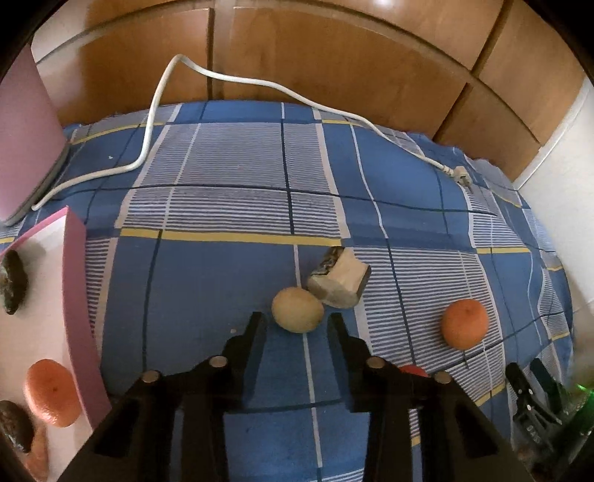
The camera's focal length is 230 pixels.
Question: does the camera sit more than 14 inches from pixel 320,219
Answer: no

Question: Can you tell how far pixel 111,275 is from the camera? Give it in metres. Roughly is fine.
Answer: It's about 0.12 metres away.

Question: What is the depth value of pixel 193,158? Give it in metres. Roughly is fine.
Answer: Its depth is about 0.18 metres.

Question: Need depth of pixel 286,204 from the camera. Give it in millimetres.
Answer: Roughly 174 millimetres from the viewpoint.

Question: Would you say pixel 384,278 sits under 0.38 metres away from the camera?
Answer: yes

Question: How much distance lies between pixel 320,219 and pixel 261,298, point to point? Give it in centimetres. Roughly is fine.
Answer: Approximately 8 centimetres.

